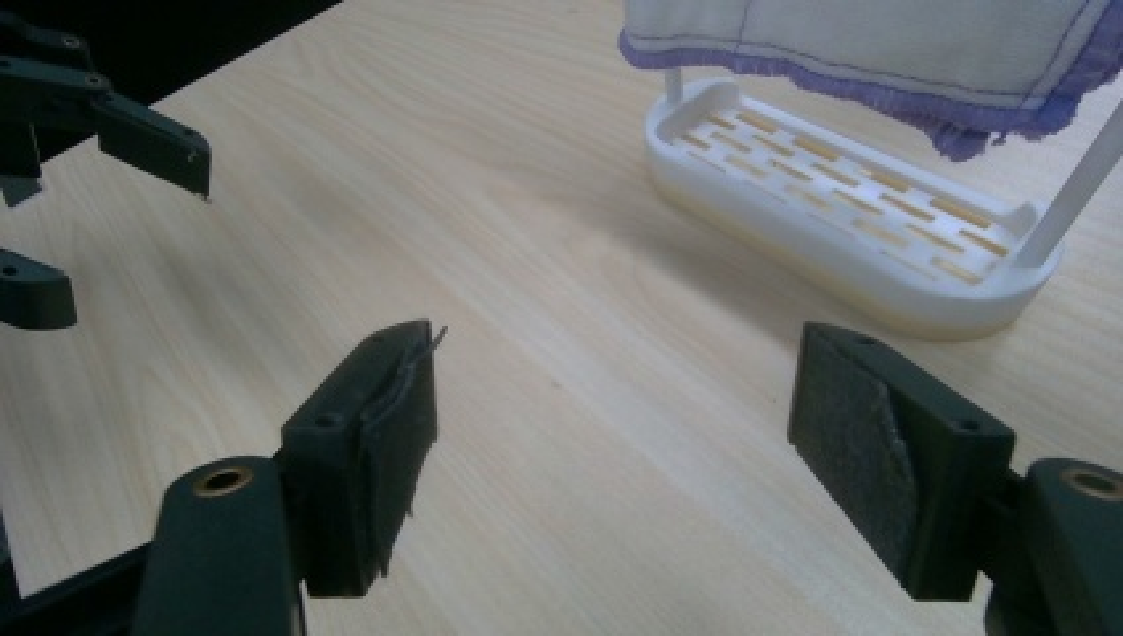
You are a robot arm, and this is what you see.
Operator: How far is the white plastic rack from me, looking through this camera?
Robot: 21.1 centimeters.
